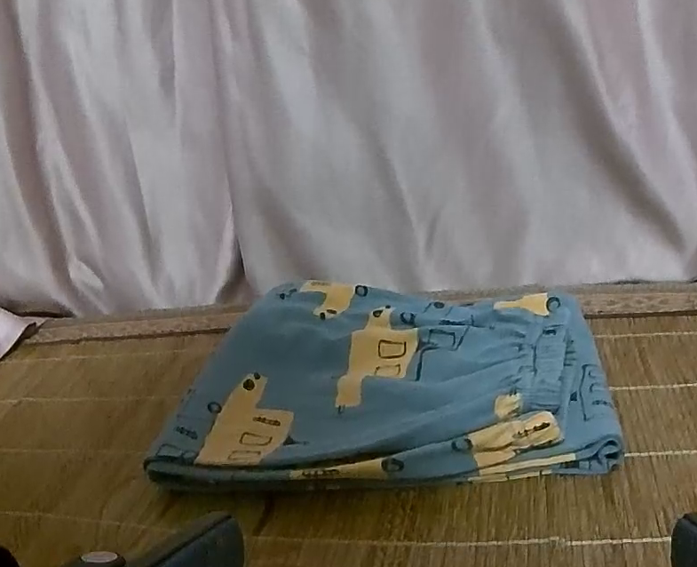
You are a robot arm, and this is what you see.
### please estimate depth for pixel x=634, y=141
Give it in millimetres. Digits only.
436

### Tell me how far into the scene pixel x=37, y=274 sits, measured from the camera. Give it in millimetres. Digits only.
570

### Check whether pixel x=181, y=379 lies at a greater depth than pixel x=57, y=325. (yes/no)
No

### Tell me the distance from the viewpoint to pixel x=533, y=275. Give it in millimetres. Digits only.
502

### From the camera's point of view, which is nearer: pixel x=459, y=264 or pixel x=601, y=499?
pixel x=601, y=499

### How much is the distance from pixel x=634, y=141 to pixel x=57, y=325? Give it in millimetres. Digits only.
509

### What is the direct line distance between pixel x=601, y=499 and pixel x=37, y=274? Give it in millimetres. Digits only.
517

